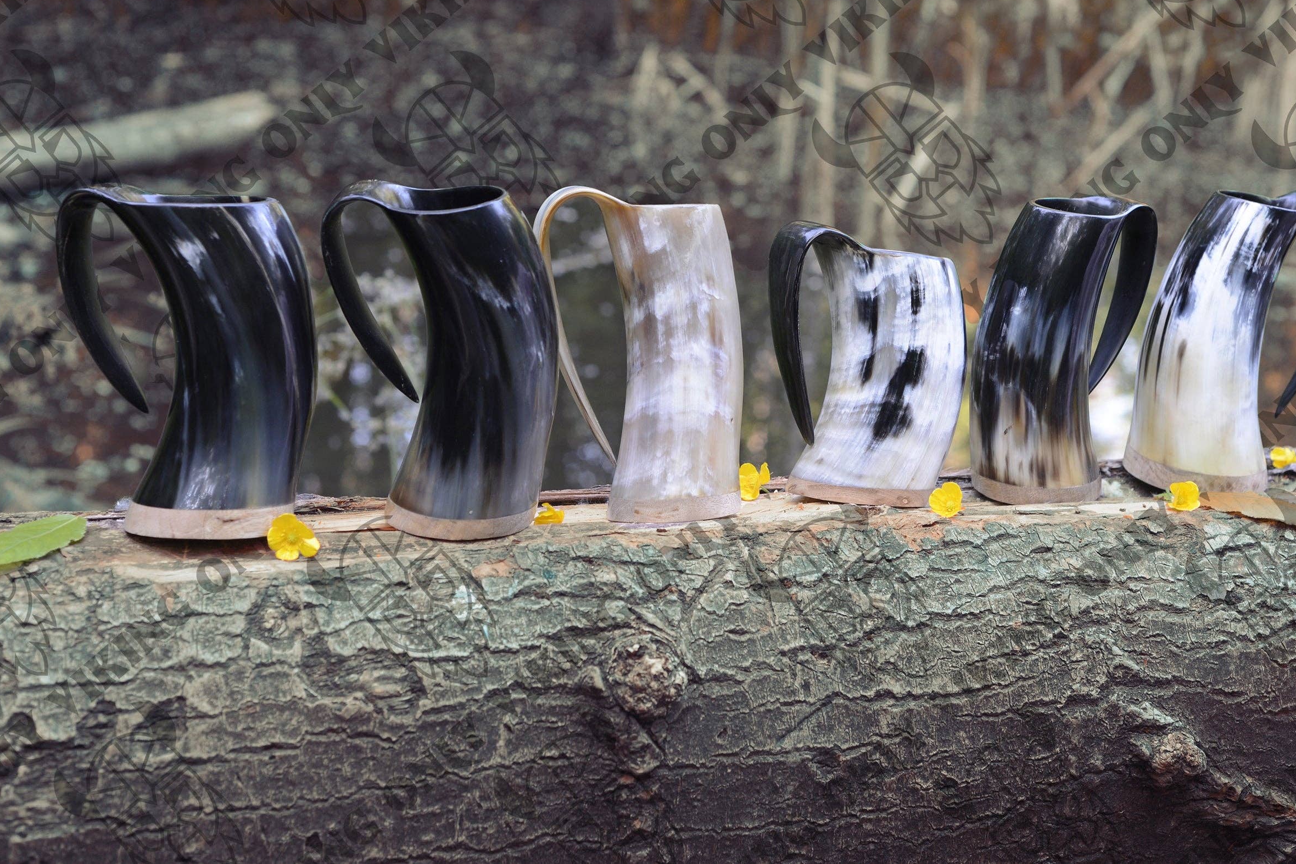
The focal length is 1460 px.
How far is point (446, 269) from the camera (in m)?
0.64
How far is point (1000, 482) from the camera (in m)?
0.74
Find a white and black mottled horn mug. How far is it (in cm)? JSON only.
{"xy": [1225, 343], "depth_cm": 74.1}
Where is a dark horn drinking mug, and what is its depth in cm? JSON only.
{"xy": [464, 356], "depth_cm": 65.1}
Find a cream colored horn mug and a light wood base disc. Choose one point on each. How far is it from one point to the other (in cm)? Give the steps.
Cream colored horn mug: pixel (670, 359), depth: about 70.0 cm
Light wood base disc: pixel (201, 522), depth: about 63.4 cm
Gap in the image plane: about 21.2 cm
Depth gap = 70.0 - 63.4 = 6.6 cm
Distance = sqrt(gap in the image plane^2 + depth gap^2) = sqrt(21.2^2 + 6.6^2) = 22.2 cm
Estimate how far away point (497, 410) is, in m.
0.65
